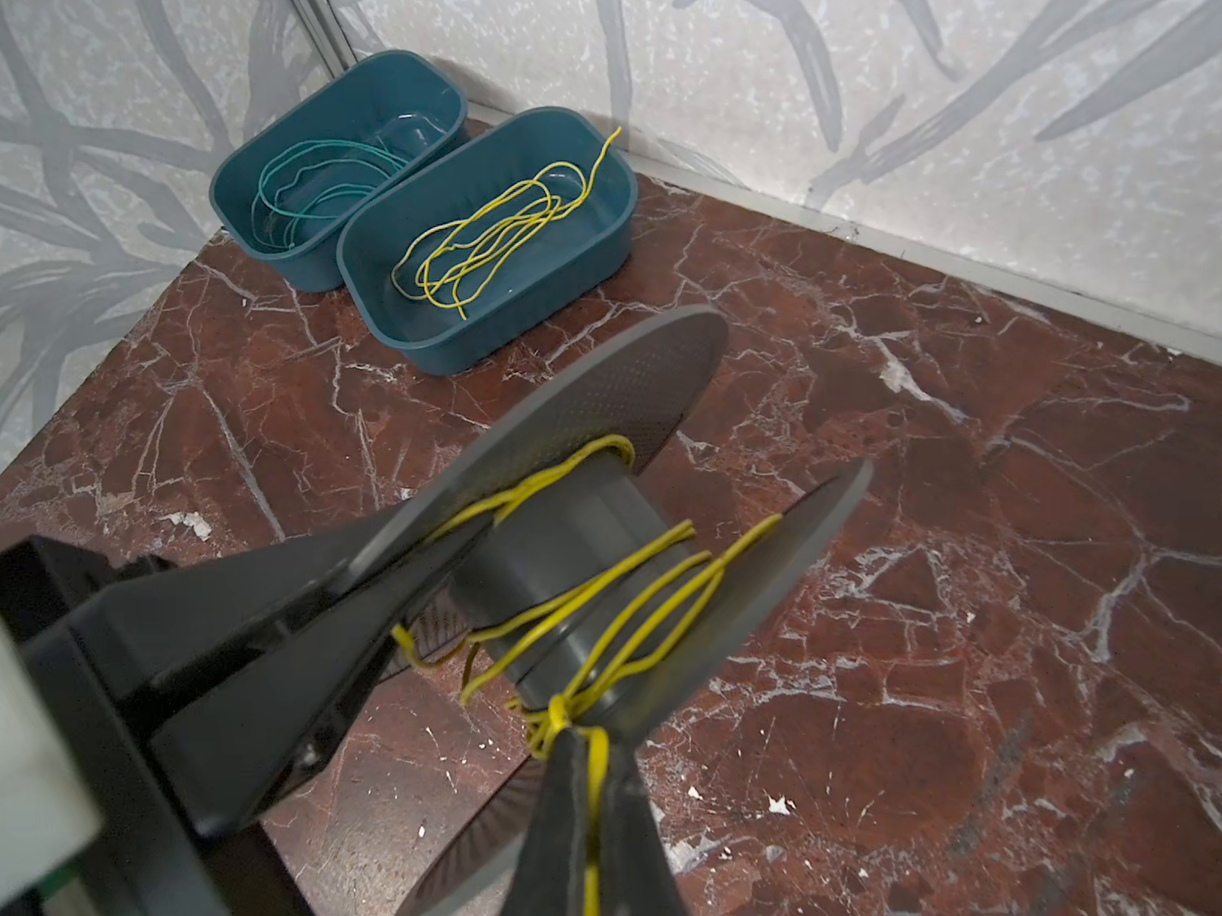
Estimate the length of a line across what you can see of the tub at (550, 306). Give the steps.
Real size ≈ 17.0 cm
Opposite edges: (448, 155), (543, 320)
Size in pixels = √((543 - 448)² + (320 - 155)²) = 190 px
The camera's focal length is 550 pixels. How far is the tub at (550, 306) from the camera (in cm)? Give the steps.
Depth = focal length · real size / size in pixels = 550 · 17.0 / 190 = 49.2 cm
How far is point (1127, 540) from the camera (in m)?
0.357
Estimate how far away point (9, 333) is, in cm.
53.5
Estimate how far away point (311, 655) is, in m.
0.111
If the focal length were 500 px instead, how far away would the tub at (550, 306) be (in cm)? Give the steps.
Depth = focal length · real size / size in pixels = 500 · 17.0 / 190 = 44.7 cm
